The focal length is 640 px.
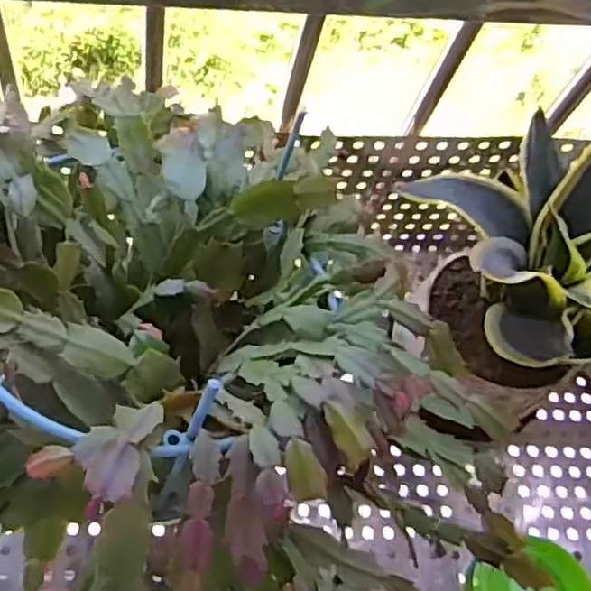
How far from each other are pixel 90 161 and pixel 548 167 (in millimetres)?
326

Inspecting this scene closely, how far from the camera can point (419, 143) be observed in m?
0.568

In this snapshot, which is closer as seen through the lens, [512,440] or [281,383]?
[281,383]

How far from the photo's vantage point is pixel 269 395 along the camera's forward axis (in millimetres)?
296

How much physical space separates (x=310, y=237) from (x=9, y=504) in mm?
218

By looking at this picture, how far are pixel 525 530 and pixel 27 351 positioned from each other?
483 mm

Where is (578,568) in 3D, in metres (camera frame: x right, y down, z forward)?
(0.224, 0.224, 0.577)

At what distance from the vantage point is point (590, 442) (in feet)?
2.194

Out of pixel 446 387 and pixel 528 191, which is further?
pixel 528 191

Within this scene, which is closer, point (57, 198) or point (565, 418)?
point (57, 198)

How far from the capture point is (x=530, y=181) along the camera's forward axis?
49.6 centimetres

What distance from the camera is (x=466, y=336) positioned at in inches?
21.21

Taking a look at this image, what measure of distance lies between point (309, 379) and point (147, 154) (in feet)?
0.559

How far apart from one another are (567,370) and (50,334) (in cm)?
41.3

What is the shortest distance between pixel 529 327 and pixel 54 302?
303 millimetres

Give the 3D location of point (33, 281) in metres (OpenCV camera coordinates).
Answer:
(-0.135, -0.007, 0.311)

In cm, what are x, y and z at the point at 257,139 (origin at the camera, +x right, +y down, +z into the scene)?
(-2.9, -10.8, 44.3)

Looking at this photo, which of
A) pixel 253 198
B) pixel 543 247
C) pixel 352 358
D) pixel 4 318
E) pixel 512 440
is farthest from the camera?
pixel 512 440

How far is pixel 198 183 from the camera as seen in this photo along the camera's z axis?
1.169 ft

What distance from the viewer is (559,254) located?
0.473 meters

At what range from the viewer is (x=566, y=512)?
0.627 meters

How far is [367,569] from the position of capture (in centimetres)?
36.8

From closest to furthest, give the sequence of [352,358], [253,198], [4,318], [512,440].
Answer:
[4,318], [352,358], [253,198], [512,440]
